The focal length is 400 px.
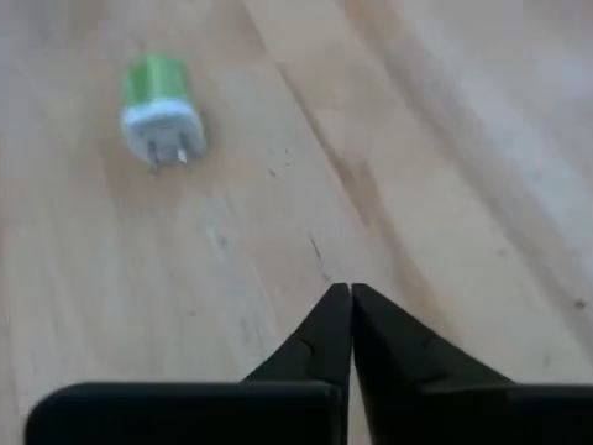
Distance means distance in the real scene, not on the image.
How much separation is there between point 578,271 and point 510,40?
0.113m

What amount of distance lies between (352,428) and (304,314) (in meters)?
0.039

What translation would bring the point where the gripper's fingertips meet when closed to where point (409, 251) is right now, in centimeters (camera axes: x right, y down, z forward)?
(2.8, -1.0, 3.7)

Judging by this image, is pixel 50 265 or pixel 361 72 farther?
pixel 361 72

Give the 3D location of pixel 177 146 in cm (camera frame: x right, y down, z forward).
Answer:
(-4.9, -3.1, 16.5)

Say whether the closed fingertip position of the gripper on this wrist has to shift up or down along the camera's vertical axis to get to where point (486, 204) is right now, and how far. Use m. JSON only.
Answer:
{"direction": "up", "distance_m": 0.027}

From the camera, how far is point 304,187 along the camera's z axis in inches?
6.30

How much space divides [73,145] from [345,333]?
0.512 feet

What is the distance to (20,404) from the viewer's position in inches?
5.28

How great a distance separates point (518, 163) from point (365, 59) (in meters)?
0.082

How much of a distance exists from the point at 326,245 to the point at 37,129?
5.51 inches

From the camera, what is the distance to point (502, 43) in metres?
0.184

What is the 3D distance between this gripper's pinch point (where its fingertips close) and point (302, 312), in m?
0.035

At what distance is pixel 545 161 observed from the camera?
6.20 inches

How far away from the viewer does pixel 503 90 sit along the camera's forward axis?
0.567 feet

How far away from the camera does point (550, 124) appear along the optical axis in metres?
0.164

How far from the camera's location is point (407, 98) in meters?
0.174

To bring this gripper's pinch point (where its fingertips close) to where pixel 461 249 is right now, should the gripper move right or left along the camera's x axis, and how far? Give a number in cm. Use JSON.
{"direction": "right", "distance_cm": 4.7}

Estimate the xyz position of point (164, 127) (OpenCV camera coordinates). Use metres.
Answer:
(-0.051, -0.036, 0.156)

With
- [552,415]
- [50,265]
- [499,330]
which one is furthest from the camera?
[50,265]

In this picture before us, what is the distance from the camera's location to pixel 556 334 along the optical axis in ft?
0.429

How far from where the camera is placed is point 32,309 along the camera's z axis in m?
0.147

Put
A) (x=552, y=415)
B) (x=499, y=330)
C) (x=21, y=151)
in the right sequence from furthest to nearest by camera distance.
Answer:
1. (x=21, y=151)
2. (x=499, y=330)
3. (x=552, y=415)

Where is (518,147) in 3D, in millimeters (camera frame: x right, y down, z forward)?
(91, -31, 161)

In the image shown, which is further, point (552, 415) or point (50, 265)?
point (50, 265)

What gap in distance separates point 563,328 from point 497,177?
60 millimetres

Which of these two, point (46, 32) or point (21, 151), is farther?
point (46, 32)
